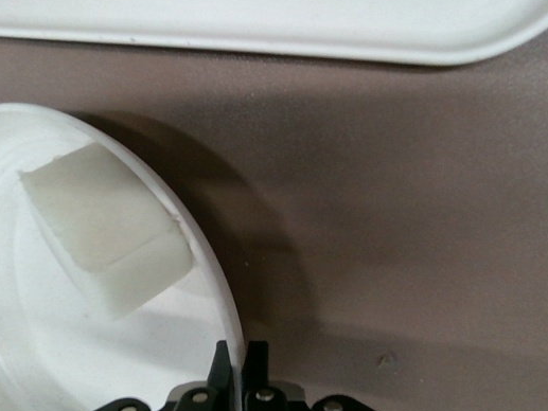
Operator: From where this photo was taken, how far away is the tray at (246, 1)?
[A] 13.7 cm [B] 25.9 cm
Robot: A
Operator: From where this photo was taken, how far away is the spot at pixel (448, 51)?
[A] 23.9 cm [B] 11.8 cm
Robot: B
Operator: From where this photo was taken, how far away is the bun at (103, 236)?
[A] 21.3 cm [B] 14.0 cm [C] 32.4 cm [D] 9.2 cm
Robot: B
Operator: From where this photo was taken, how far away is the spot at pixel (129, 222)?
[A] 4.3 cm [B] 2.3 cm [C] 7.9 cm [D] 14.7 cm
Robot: D
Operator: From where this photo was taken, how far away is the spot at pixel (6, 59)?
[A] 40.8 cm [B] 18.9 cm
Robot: B
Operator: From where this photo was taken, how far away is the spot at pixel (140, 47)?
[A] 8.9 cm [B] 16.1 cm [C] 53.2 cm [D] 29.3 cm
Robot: B
